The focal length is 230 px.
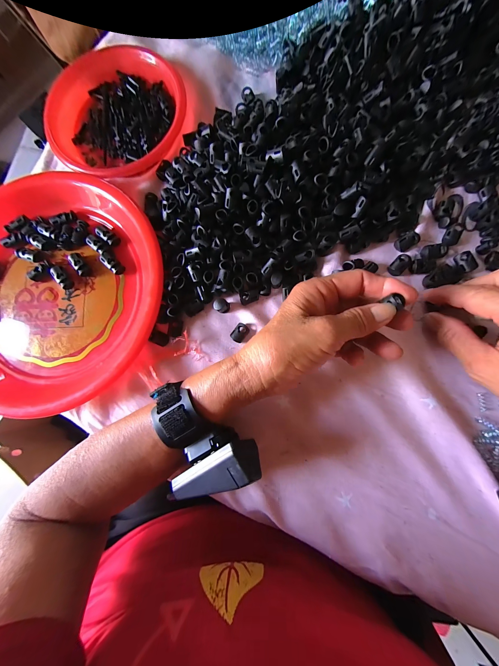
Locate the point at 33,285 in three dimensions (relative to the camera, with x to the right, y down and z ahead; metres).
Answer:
(-0.247, -0.054, 0.263)

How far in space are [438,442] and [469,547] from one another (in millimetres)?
86

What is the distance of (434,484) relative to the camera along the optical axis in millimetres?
205

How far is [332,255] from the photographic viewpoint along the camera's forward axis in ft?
0.773

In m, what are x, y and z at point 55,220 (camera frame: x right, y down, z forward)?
(-0.223, -0.129, 0.264)

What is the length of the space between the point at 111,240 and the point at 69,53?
1.460 ft

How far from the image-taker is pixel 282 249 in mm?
226

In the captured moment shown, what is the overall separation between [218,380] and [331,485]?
0.498 ft

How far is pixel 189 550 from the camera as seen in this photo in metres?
0.200

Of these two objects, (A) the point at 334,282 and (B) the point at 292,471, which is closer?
(A) the point at 334,282

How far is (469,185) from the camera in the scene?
23.4cm

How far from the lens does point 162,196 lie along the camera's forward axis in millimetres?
263

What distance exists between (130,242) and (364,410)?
30.6 cm

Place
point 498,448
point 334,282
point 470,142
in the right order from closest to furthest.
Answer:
point 334,282
point 498,448
point 470,142

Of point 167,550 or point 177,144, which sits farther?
point 177,144

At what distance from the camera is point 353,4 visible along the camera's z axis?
235 mm

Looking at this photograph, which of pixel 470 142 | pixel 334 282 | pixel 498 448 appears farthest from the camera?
pixel 470 142

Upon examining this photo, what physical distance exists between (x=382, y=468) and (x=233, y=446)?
0.144 m

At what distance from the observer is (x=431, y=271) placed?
224mm

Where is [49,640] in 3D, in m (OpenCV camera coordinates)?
(-0.112, 0.173, 0.129)

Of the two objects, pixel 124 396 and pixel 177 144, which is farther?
pixel 177 144

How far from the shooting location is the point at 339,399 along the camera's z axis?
0.222 meters

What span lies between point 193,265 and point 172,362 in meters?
0.104
